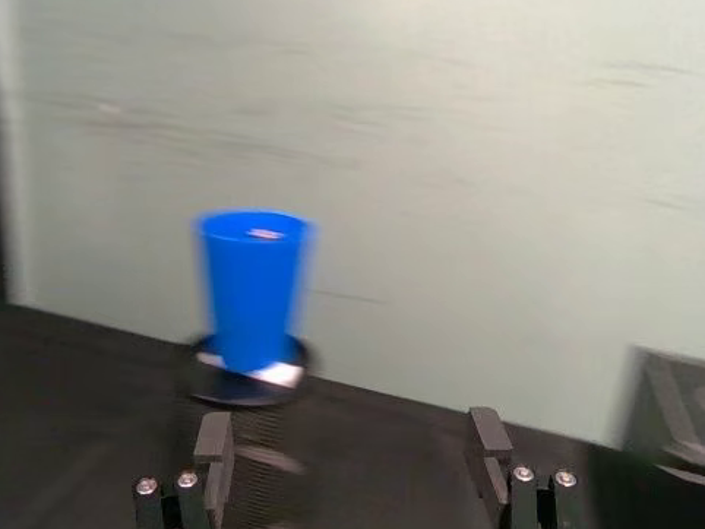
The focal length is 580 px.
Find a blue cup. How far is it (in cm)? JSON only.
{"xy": [253, 247], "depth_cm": 29.1}
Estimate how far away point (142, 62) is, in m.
0.812
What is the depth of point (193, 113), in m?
0.806
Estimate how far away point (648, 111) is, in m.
0.624
